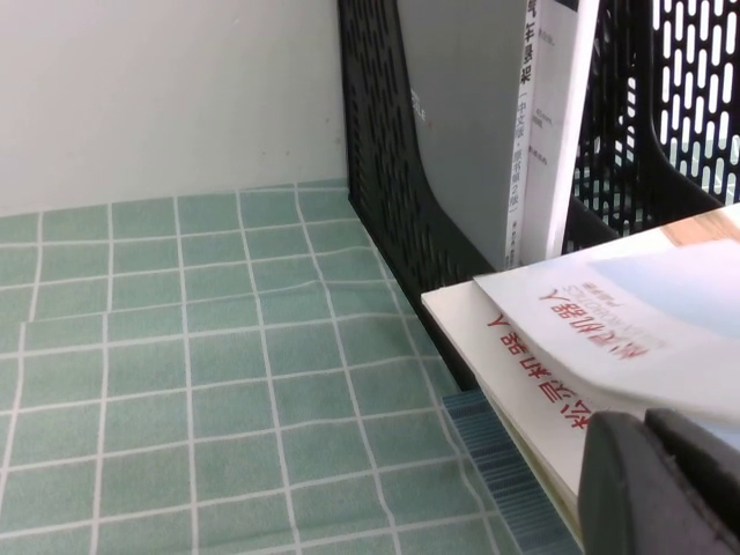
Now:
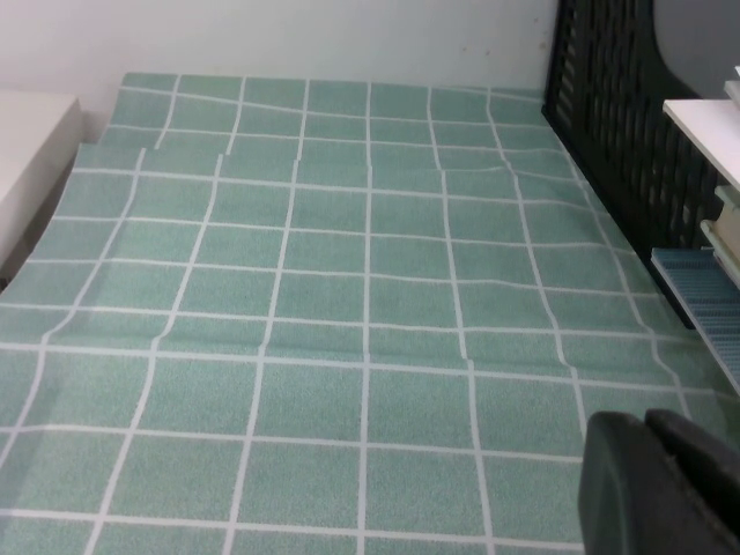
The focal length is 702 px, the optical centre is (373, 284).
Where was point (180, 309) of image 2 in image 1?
[0, 529]
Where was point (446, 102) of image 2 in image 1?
[256, 206]
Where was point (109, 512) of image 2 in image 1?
out of view
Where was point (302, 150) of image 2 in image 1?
[112, 293]
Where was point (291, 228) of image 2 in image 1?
[109, 398]
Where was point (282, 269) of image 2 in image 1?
[103, 454]
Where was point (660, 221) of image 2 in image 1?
hidden
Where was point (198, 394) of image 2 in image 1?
out of view
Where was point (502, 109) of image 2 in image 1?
[311, 203]
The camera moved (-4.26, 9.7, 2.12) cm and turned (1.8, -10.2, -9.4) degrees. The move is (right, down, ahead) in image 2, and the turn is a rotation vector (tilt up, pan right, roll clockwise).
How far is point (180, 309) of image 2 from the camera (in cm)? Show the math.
In image 1: (0, 529)
Lens distortion: small
Without the rotation = (0, 529) rotated by (-1.8, 10.2, 9.4) degrees = (111, 484)
Parallax in y = 484 - 309 = 175 px
Pixels from centre = 484 - 284 = 200 px
Depth = (focal length × move down - pixels from centre × move ahead) / parallax = (702 × 9.7 - 200 × 2.12) / 175 = (6809.4 - 424) / 175 = 6385.4 / 175 = 36.5 cm
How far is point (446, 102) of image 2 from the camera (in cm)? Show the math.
In image 1: (256, 206)
Lens distortion: small
Without the rotation = (256, 206) rotated by (-1.8, 10.2, 9.4) degrees = (394, 221)
Parallax in y = 221 - 102 = 119 px
Pixels from centre = 221 - 284 = -63 px
Depth = (focal length × move down - pixels from centre × move ahead) / parallax = (702 × 9.7 - (-63) × 2.12) / 119 = (6809.4 - (-133.56)) / 119 = 6942.96 / 119 = 58.3 cm
